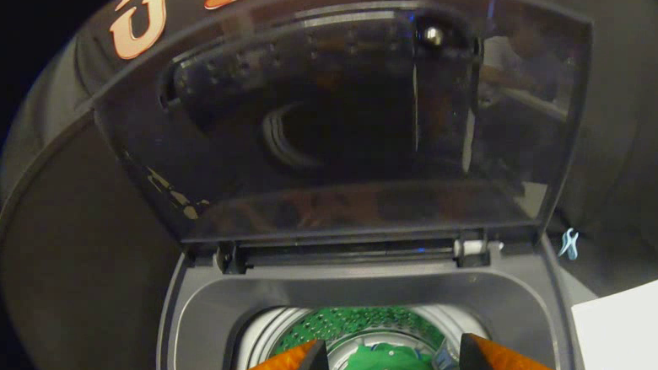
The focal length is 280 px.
**Question:** How far away does the grey top-loading washing machine seen at [368, 284] sit from the point where this was shot (mm)?
**Answer:** The scene depth at the grey top-loading washing machine seen at [368, 284] is 193 millimetres.

**Question:** Where in the image can you see a small light-blue clip?
**Answer:** [568, 243]

**Question:** is pixel [422, 310] further away than 300 millimetres from cam
**Answer:** no

**Question:** How far away from the viewer does pixel [539, 313] sit (mm)?
**Answer:** Pixel [539, 313] appears at a camera distance of 128 millimetres.

**Question:** Give a pixel on the drum, and its distance along the optical axis in mm.
**Answer:** [266, 336], 214 millimetres

